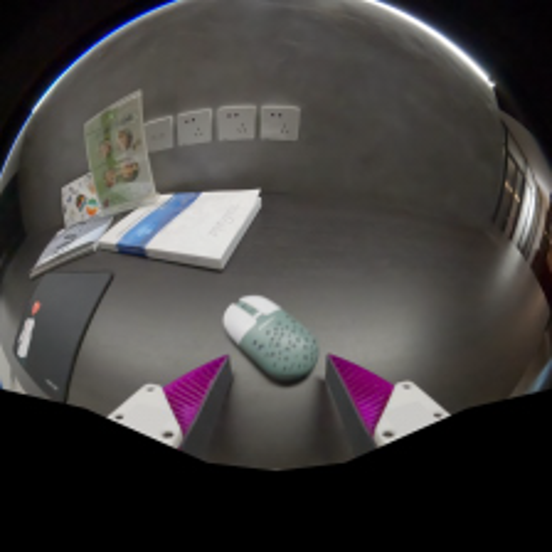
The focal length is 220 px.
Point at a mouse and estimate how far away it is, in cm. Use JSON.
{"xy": [279, 343], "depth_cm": 19.1}
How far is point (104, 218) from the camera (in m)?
0.428
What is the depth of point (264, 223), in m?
0.415
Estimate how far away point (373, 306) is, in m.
0.263
